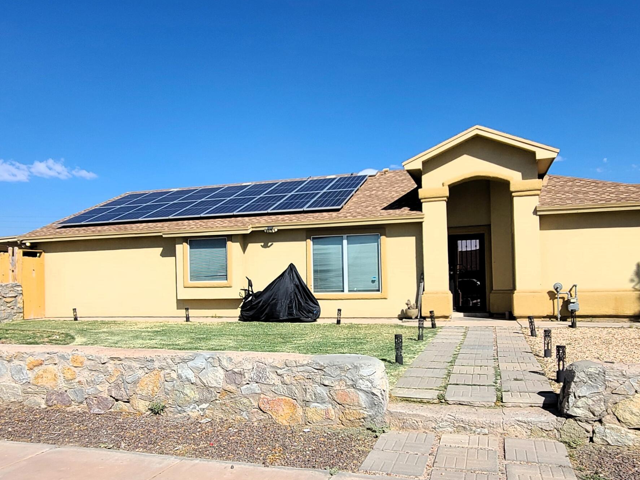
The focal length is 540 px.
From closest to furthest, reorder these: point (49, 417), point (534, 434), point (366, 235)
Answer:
point (534, 434)
point (49, 417)
point (366, 235)

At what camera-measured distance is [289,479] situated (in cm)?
415

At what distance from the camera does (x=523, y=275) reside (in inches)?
562

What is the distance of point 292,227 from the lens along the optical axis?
15736mm

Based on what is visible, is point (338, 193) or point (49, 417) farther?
point (338, 193)

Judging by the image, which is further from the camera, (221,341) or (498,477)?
(221,341)

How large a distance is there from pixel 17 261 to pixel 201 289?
6.43 m

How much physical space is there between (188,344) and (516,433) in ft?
22.0

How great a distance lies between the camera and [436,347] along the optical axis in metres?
9.79

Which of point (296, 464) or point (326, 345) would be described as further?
point (326, 345)

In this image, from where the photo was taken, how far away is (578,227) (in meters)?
14.4

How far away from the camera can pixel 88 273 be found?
1798 cm

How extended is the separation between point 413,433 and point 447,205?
38.3 feet

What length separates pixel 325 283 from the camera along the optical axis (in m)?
15.7

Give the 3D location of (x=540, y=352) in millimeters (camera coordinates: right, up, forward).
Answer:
(3787, -1954, 9194)

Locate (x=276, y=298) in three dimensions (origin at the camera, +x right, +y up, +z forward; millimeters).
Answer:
(-1222, -1665, 15067)

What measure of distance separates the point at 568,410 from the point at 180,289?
1341cm

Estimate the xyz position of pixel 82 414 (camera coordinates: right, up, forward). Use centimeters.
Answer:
(-274, -202, 607)

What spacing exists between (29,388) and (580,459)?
608 centimetres

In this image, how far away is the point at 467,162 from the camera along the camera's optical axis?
1491cm

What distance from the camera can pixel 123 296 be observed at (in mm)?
17628

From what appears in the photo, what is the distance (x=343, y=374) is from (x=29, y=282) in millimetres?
16069

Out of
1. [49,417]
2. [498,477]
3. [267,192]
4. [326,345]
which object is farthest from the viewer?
[267,192]
